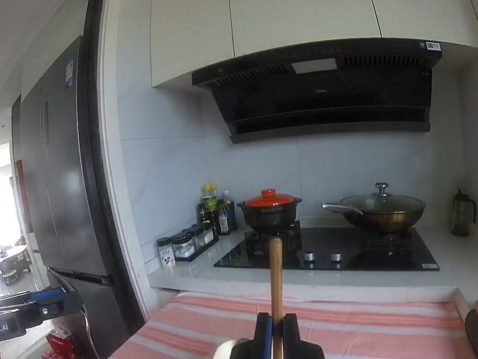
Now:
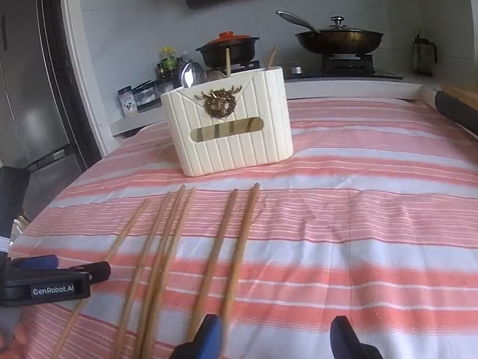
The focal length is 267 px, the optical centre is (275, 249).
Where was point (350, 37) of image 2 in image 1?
[393, 219]
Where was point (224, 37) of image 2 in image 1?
[266, 199]
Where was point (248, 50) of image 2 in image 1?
[289, 215]
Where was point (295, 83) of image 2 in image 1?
[332, 286]
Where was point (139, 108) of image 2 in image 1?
[178, 261]
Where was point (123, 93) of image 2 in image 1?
[162, 245]
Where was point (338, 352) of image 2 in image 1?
out of view
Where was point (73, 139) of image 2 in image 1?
[111, 276]
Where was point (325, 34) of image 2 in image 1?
[368, 215]
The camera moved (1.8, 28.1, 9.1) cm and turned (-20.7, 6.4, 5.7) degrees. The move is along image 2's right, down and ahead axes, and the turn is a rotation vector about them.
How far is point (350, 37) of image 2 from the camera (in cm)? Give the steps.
In image 1: (393, 219)
Lens distortion: too large to triangulate
Depth by eye ≈ 63.2 cm
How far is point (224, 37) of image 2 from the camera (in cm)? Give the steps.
In image 1: (266, 199)
Lens distortion: too large to triangulate
Depth by eye ≈ 75.7 cm
